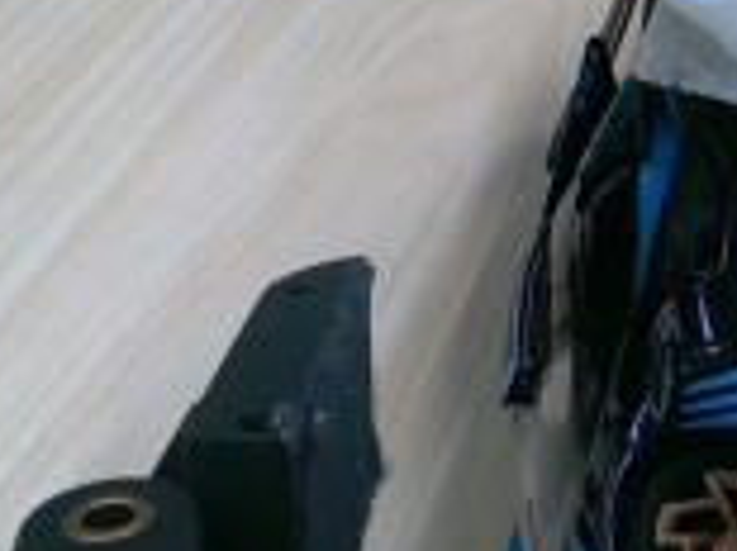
### Please tell me the depth of point column 401, row 296 as seen from the camera. Use inches. A rough figure will do. Format: JSON
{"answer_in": 8}

### Depth of point column 292, row 467 from the viewer (inches)? A rough figure will do. Format: JSON
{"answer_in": 3}

### Which is nearest the camera out of point column 397, row 197 and point column 482, row 477? Format: JSON
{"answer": "point column 482, row 477"}

### Camera distance of point column 54, row 64 (inches)? A rough figure will do. Format: JSON
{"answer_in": 9}

### If I'm looking through this camera, how far away is point column 435, row 415 (inches)? A rough figure will do. Format: JSON
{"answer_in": 7}

### I want to know how far point column 468, row 482 is from the camera. Use inches. A rough figure will do. Format: JSON
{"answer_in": 7}

